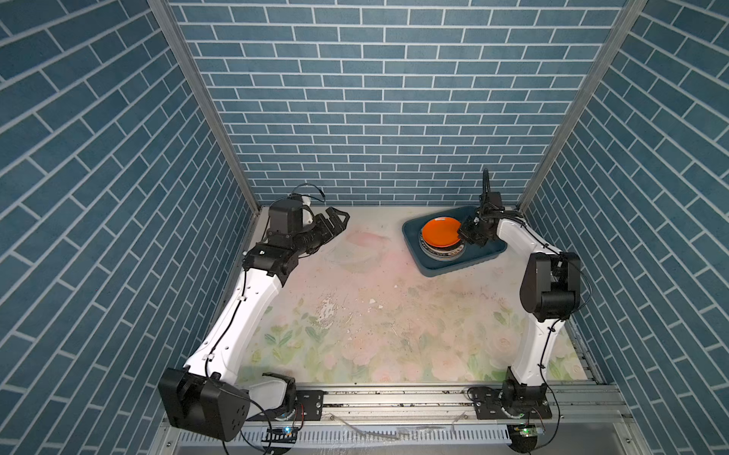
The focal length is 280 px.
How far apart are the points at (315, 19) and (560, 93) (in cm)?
78.8
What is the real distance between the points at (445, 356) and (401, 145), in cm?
74.3
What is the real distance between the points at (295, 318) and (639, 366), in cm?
96.0
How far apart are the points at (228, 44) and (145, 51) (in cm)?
20.2
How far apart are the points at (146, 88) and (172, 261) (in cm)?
44.4
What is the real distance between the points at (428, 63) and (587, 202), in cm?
66.4
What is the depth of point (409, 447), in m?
0.695
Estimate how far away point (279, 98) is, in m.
0.923
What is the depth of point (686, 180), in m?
0.606
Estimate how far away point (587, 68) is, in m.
0.851
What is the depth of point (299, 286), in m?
0.996
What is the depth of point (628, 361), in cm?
74.7
